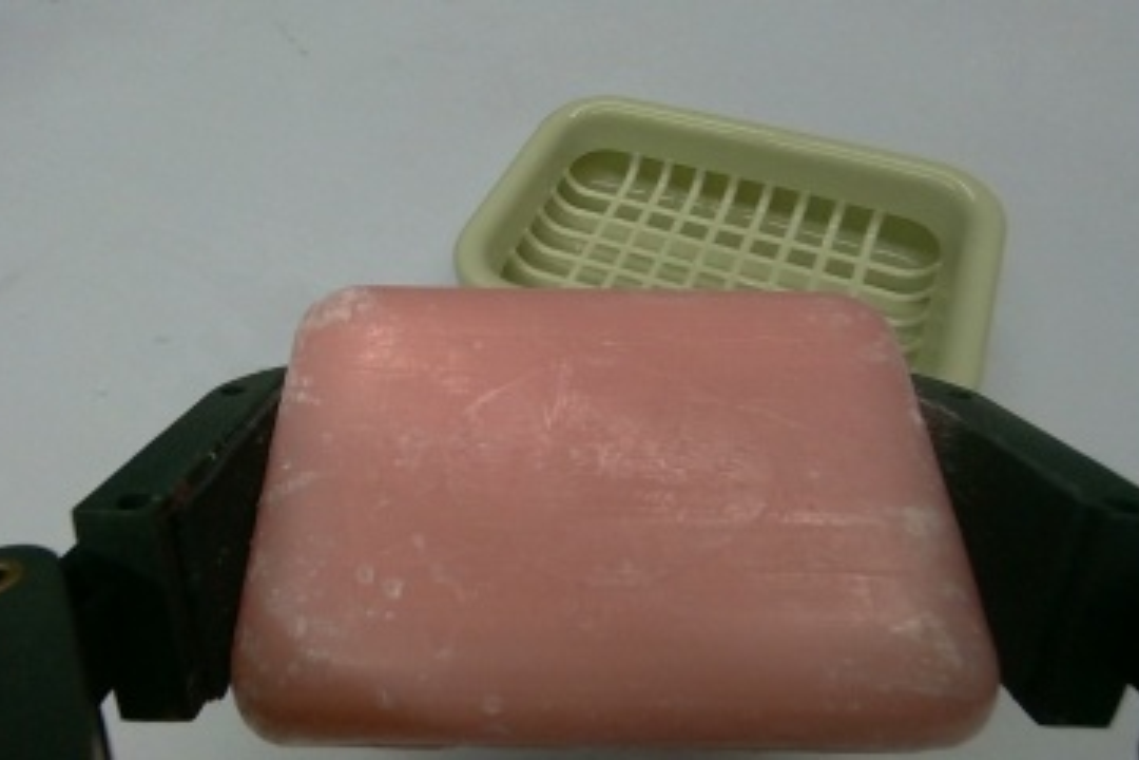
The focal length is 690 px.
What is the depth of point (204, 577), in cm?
6.8
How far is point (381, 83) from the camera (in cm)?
27.4
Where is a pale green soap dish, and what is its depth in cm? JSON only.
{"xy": [653, 197], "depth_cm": 19.9}
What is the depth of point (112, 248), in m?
0.23
